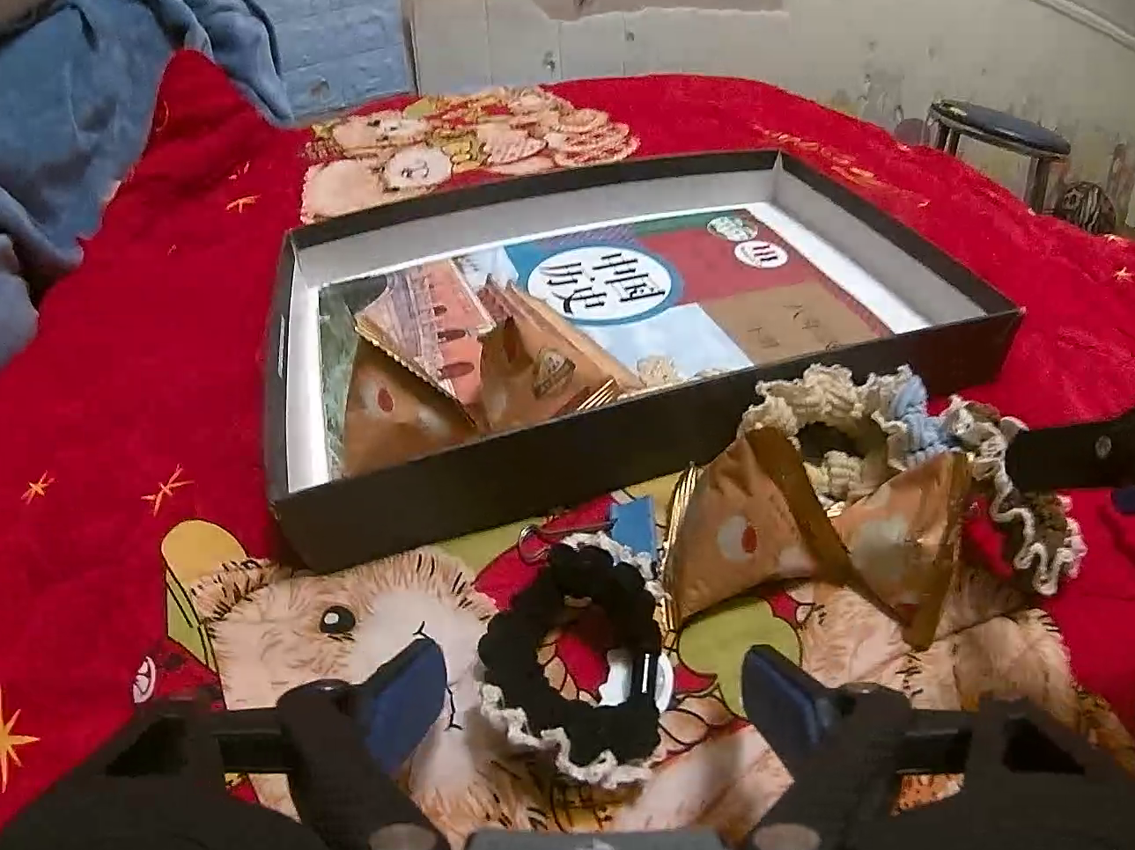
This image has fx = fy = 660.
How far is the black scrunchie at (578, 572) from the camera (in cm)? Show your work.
Actual span: about 4.7 cm
Opposite edges: (532, 732), (648, 593)
Span in pixels = sqrt((648 - 532)^2 + (732 - 593)^2) = 181 px
Distance from the camera = focal length * actual span / span in pixels = 660 * 4.7 / 181 = 17.1 cm
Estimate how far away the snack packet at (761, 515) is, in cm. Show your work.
Actual span: about 4.6 cm
Opposite edges: (667, 545), (816, 499)
Span in pixels = sqrt((816 - 667)^2 + (545 - 499)^2) = 156 px
Distance from the camera = focal length * actual span / span in pixels = 660 * 4.6 / 156 = 19.5 cm
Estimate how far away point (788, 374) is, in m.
0.218
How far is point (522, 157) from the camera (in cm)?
48.0
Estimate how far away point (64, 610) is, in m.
0.183
